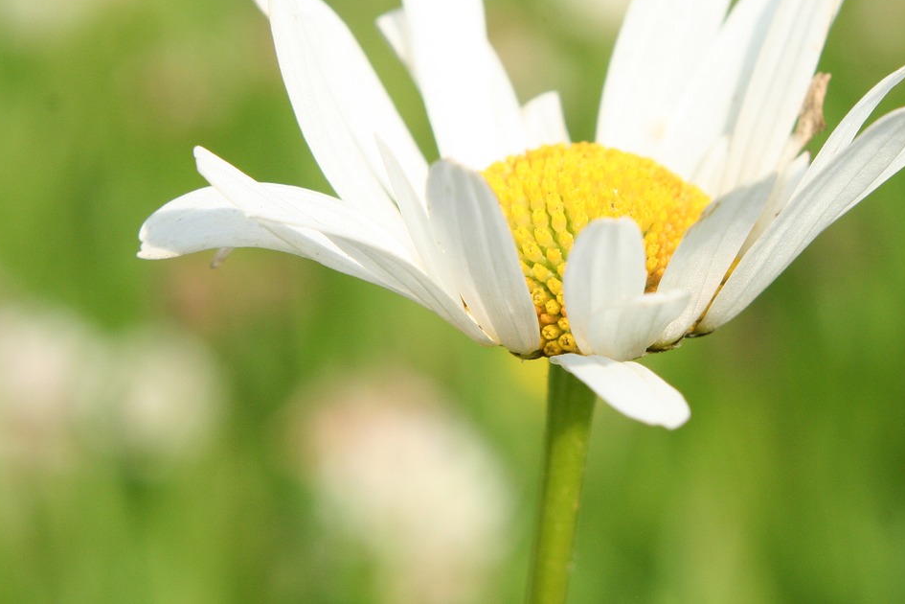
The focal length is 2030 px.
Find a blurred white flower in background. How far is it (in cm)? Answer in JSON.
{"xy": [406, 484], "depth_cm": 17.4}
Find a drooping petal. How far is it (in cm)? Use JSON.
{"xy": [331, 238], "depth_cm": 10.6}
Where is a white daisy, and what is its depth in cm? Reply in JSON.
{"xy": [537, 194], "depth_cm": 11.7}
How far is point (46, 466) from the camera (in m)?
0.18
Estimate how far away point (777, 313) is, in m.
0.22
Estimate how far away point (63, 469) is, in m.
0.18
